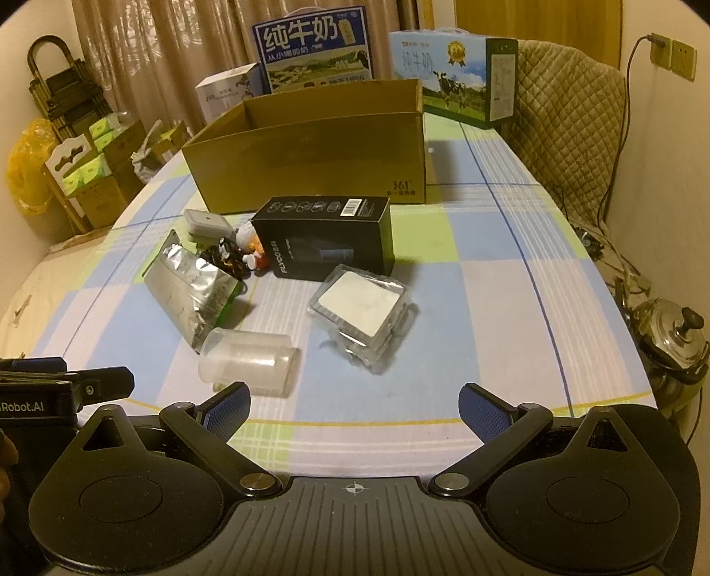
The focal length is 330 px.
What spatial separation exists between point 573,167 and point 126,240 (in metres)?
1.092

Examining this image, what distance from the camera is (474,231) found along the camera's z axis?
1.204 feet

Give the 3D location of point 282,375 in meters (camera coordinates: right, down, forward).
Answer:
(-0.058, 0.055, 0.256)

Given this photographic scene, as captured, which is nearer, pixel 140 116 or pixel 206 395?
pixel 206 395

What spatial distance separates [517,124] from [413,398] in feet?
2.518

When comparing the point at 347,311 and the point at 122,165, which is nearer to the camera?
the point at 347,311

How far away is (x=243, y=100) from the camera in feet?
1.677

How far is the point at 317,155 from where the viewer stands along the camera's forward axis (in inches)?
14.91

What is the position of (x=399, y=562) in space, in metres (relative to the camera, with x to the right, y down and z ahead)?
(0.006, 0.038, 0.038)

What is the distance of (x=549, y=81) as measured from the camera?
1.892ft

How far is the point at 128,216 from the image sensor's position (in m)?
0.559

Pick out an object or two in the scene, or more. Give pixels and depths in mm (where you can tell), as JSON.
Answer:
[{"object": "checked tablecloth", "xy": [488, 247], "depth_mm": 346}, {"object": "clear-wrapped packet", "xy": [362, 310]}]

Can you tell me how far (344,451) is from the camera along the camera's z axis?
0.226 m

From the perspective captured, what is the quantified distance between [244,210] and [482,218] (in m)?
0.339

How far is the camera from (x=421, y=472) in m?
0.207

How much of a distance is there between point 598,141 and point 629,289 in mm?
487

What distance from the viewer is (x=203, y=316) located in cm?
30.0

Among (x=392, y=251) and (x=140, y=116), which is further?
(x=140, y=116)
